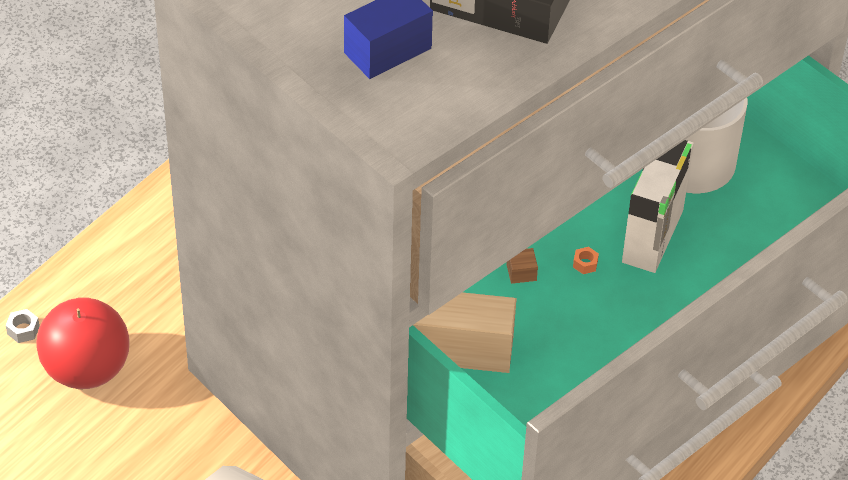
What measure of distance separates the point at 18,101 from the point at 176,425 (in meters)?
1.204

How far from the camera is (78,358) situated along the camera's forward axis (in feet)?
6.565

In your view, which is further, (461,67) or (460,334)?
(460,334)

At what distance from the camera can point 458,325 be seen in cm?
182.3

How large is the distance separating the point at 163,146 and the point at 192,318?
1.116m

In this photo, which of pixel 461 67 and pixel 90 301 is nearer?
pixel 461 67

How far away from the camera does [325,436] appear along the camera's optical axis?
190.2 centimetres

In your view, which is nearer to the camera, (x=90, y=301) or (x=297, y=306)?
(x=297, y=306)

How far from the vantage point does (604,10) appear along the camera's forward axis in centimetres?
169.5

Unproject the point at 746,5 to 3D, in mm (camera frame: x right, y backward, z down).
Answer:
(243, -1754, -177)

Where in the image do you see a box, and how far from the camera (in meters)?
[657,207], 1.868 meters

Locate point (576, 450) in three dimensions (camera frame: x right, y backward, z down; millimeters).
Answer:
(113, -1729, 157)

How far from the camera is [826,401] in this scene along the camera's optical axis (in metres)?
2.838

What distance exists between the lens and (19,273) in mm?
2941

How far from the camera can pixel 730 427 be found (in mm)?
2041

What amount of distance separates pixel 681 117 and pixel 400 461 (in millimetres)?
350

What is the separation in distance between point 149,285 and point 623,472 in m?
0.485

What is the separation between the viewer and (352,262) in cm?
169.2
